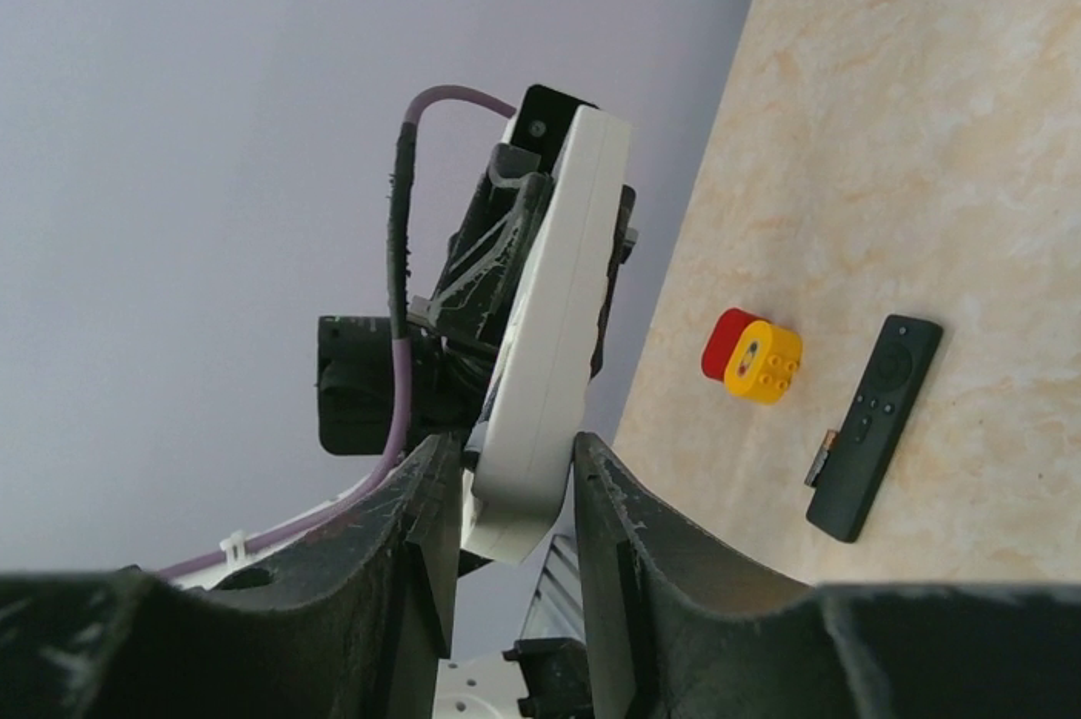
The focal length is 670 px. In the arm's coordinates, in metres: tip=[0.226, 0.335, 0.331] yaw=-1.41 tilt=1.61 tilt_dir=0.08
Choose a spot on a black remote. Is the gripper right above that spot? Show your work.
Black remote: at (860, 457)
Spot straight below the gripper: (514, 446)
Error right in the picture ≈ -0.105 m (measured in the arm's xy plane; from this camera angle, the point appears right of the landing spot)
Error up in the picture ≈ 0.166 m
Picture right, in the arm's axes = (cos(yaw), sin(yaw)) = (cos(-1.41), sin(-1.41)) = (0.160, -0.987)
Picture up, in the arm's axes = (-sin(yaw), cos(yaw)) = (0.987, 0.160)
Move = error right × picture right + error up × picture up = -0.105 × (0.160, -0.987) + 0.166 × (0.987, 0.160) = (0.147, 0.130) m
Target = tip + move = (0.226, 0.335) + (0.147, 0.130) = (0.373, 0.465) m
Length of the move = √(0.147² + 0.130²) = 0.196 m
Lined up (within 0.02 m)? 0.196 ≥ 0.02, so no
